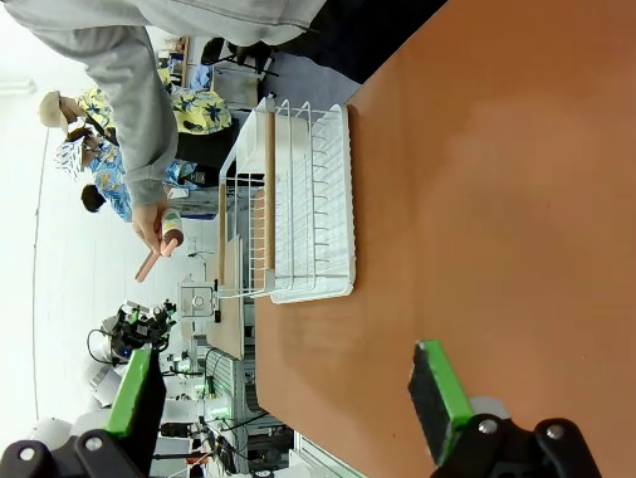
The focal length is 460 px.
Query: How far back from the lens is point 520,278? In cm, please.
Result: The z-distance from the camera to point 520,278 is 38.9 cm.
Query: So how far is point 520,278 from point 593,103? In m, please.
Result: The real-world distance between point 520,278 and point 593,103 is approximately 0.169 m.
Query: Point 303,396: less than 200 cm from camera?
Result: Yes.
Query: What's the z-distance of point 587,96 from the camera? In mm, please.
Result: Along the camera's viewing axis, point 587,96 is 317 mm out.
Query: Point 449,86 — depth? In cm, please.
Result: The distance between the lens and point 449,86 is 49.3 cm.
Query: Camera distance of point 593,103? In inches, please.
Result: From where the picture was taken, point 593,103 is about 12.3 in away.
